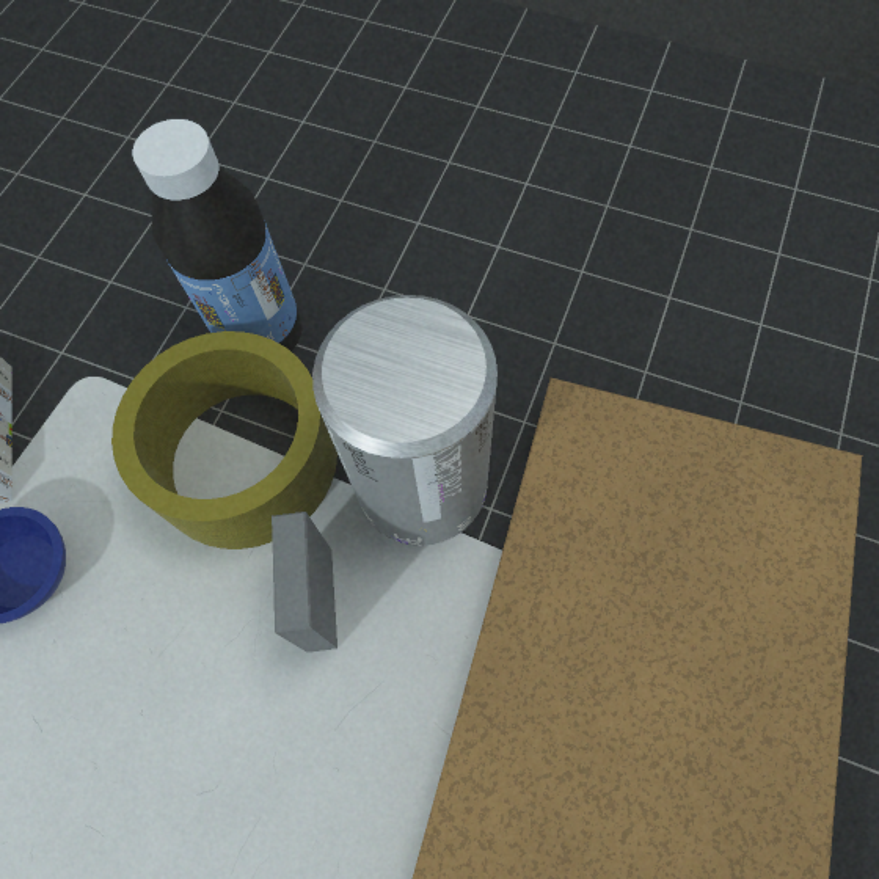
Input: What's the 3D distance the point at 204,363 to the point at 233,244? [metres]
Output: 0.068 m.
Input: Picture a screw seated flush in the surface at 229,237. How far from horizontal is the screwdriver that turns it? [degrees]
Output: 23 deg.
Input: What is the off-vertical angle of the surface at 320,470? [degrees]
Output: 0 deg.
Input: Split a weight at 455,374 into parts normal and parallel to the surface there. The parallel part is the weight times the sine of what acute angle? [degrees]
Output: 0 deg.
